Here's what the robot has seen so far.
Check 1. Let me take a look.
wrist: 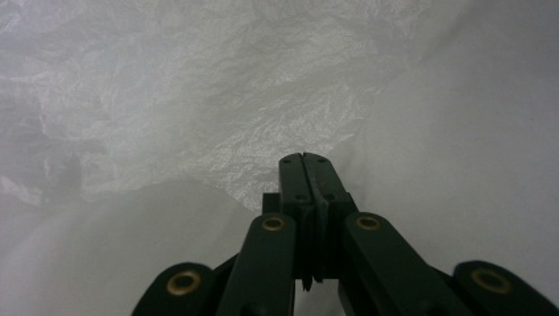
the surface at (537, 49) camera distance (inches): 4.9
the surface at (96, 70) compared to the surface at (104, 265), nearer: surface at (104, 265)
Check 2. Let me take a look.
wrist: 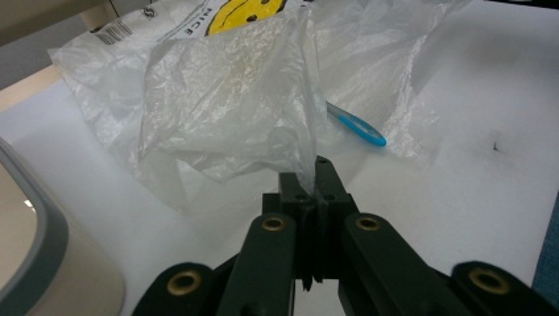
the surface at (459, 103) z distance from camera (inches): 10.8
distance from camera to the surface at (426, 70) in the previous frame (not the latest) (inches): 5.0
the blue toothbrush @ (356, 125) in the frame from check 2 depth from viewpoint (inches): 10.0
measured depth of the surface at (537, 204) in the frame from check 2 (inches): 8.1
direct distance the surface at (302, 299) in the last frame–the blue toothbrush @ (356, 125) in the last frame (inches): 5.9
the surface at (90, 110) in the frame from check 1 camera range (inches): 5.8
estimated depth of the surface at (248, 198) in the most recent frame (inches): 9.0
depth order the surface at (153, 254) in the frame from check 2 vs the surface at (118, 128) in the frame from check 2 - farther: surface at (118, 128) in the frame from check 2
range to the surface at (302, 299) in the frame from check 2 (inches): 7.1
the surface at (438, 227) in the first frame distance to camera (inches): 4.0
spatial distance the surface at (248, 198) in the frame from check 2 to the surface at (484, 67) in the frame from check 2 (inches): 11.3
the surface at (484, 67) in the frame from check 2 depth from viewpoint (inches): 12.0
